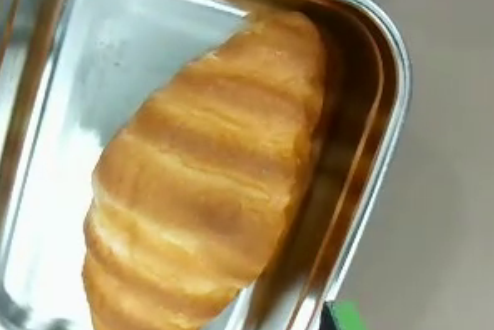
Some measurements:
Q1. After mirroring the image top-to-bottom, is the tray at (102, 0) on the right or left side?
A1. left

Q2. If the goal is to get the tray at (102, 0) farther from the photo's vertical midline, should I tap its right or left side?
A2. right

